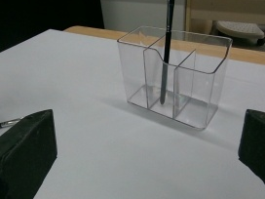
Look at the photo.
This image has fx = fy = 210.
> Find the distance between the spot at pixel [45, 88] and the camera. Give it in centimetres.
Around 39.3cm
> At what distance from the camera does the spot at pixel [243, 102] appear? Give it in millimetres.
Around 308mm
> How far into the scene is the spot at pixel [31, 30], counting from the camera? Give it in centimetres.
Around 143.2cm
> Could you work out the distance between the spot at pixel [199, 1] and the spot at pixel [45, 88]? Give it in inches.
Around 50.8in
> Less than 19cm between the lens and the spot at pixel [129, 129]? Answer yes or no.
No
